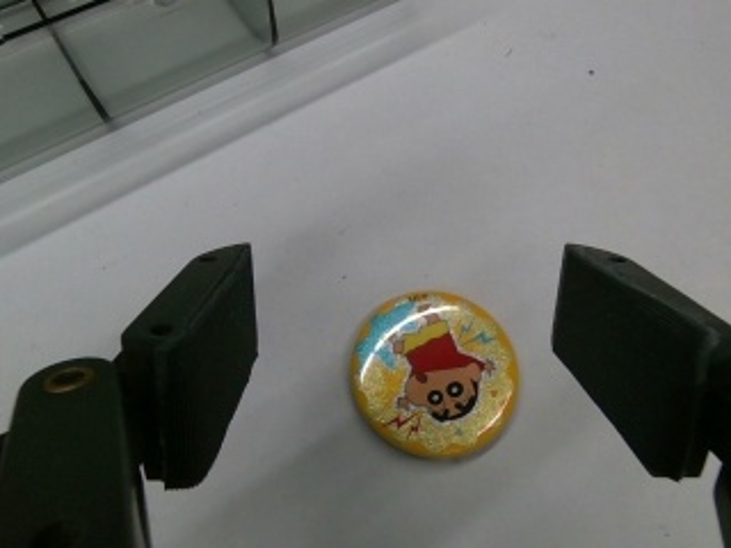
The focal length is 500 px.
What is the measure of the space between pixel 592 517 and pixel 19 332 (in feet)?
0.509

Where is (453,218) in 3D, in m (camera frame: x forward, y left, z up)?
(0.148, -0.026, 0.017)

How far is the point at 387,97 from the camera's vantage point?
0.541ft

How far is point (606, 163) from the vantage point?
6.04 inches

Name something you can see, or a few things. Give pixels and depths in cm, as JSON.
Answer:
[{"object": "round yellow badge", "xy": [435, 373], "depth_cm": 12.5}]

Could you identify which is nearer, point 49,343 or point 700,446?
point 700,446

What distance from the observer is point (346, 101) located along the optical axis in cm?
16.4

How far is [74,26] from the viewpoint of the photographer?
0.553 ft

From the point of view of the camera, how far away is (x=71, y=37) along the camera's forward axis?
0.548 ft

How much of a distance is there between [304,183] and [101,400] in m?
0.100

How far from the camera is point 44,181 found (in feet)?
0.492

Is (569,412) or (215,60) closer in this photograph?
(569,412)

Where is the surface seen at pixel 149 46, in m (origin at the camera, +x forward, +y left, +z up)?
(0.163, 0.071, 0.075)

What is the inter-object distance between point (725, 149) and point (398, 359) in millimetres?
126

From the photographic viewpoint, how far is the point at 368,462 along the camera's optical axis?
0.123 m

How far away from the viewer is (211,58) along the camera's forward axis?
0.160 metres

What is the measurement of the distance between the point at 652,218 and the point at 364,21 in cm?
11.8

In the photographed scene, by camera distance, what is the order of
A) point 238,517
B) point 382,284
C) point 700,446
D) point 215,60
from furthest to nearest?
point 215,60 > point 382,284 > point 238,517 > point 700,446
